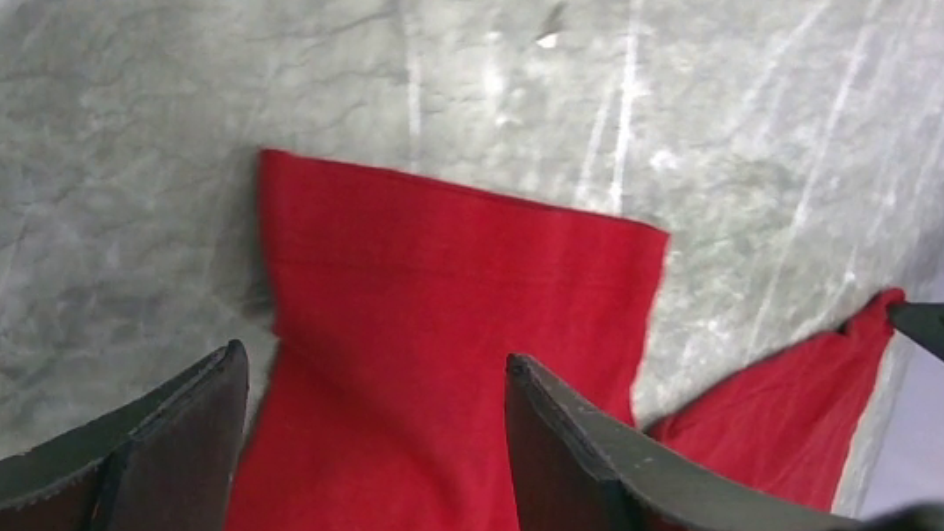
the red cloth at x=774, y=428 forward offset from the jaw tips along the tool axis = 12.3 cm.
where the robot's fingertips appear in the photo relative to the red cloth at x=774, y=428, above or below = Above.
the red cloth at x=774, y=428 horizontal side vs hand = Right.
